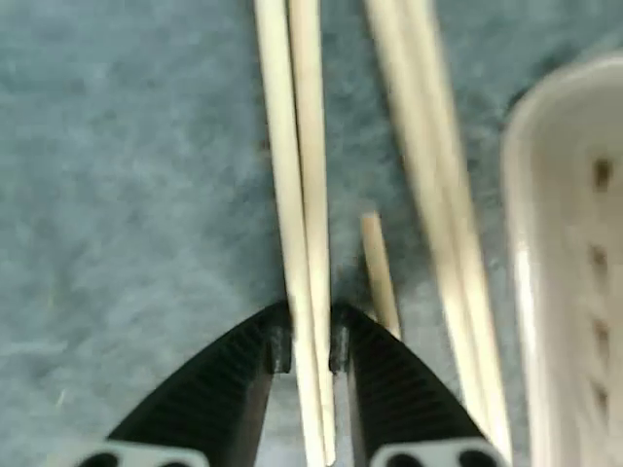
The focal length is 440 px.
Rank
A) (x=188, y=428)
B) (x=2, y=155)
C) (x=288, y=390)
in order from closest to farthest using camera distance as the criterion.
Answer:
(x=188, y=428)
(x=2, y=155)
(x=288, y=390)

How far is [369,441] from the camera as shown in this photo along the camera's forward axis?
8.1 centimetres

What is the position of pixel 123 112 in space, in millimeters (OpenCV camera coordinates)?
(-45, -27, 99)

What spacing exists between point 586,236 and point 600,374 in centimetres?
2.9

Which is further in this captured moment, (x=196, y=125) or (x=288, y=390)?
(x=288, y=390)

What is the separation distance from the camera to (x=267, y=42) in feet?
0.297

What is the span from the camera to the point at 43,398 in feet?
0.432

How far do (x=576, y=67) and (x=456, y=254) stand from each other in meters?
0.048

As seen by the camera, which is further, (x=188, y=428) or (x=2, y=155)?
(x=2, y=155)

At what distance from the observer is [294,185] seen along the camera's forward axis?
102 millimetres

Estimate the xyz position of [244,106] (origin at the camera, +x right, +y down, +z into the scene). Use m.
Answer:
(-0.017, -0.029, 0.098)

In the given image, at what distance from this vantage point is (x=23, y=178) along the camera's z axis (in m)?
0.105

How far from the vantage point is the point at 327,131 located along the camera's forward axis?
3.94 inches

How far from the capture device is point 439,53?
0.093 m

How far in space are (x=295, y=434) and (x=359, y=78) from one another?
0.106 m

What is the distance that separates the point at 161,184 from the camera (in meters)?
0.105

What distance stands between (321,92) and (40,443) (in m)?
0.140

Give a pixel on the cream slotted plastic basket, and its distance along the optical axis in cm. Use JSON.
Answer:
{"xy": [568, 291], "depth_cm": 9.4}

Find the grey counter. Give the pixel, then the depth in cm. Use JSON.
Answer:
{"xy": [116, 195], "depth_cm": 10.6}
